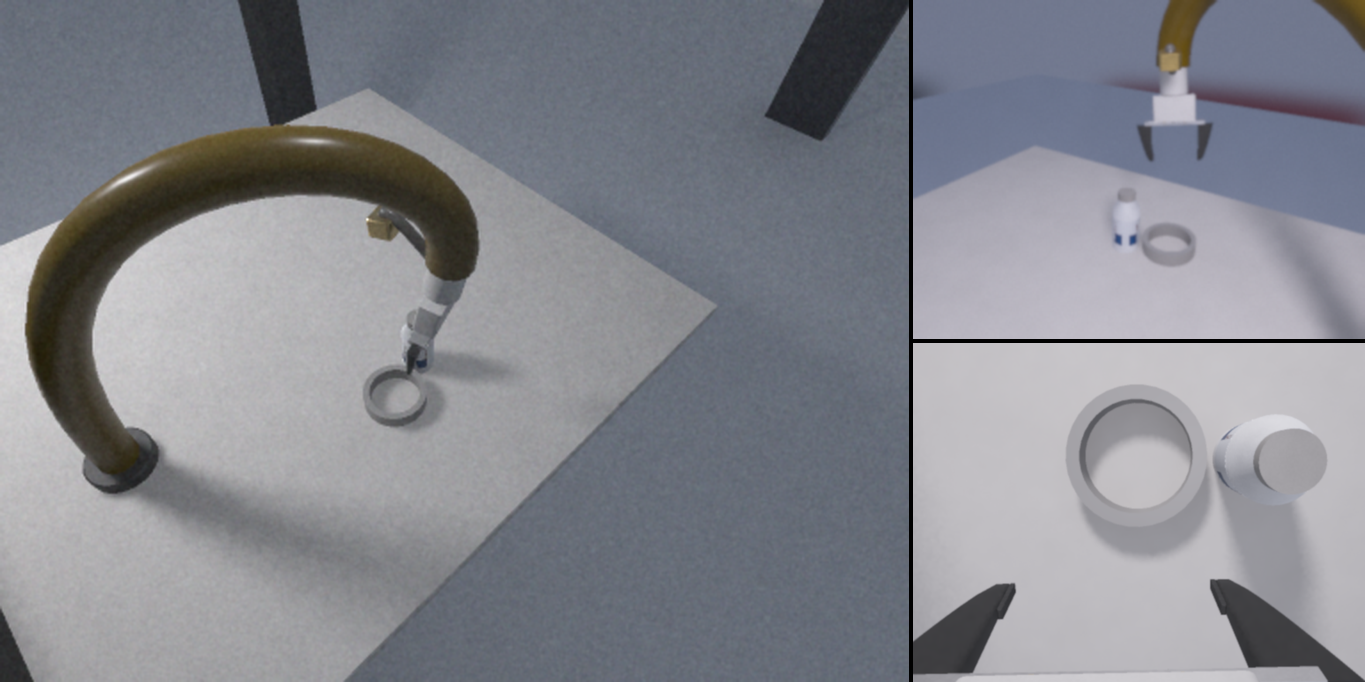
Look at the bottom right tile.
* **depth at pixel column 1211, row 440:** 30.5 cm.
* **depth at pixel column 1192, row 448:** 28.3 cm.
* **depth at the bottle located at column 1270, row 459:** 19.8 cm.
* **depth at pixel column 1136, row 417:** 30.6 cm.
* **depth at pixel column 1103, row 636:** 33.0 cm.
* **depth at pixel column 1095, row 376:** 30.4 cm.
